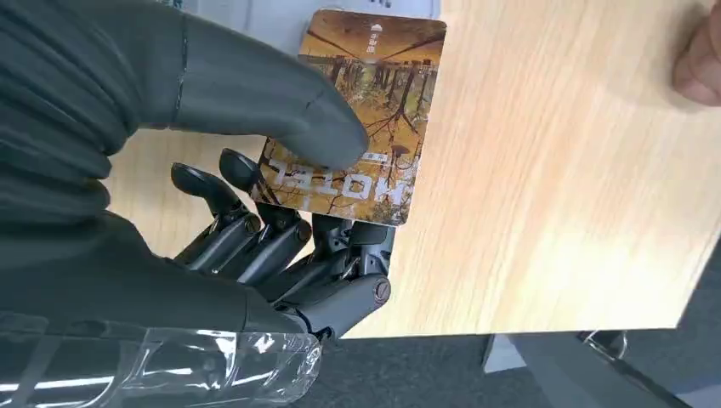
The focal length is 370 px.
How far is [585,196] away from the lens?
0.268m

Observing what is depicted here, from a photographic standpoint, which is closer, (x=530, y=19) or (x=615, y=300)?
(x=530, y=19)

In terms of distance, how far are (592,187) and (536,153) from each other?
6.6 cm

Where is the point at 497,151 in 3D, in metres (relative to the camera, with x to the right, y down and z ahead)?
(0.084, -0.034, 0.227)

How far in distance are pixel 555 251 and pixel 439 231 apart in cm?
10.9

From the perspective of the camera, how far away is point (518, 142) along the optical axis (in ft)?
0.756

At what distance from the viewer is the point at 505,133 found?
22.5 cm

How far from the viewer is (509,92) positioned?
0.712 ft

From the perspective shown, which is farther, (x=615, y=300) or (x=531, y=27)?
(x=615, y=300)

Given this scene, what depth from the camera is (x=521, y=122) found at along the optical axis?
0.744 ft

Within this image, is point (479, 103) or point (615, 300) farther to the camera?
point (615, 300)

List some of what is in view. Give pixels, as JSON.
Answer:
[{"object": "card", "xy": [360, 111]}]

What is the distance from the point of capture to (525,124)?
0.750 feet

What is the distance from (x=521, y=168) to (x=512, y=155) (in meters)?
0.013

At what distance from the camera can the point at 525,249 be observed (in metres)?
0.261

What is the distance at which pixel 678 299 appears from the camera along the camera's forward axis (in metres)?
0.371

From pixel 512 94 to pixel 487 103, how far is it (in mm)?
18

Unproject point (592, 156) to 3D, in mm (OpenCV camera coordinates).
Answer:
(163, -36, 258)
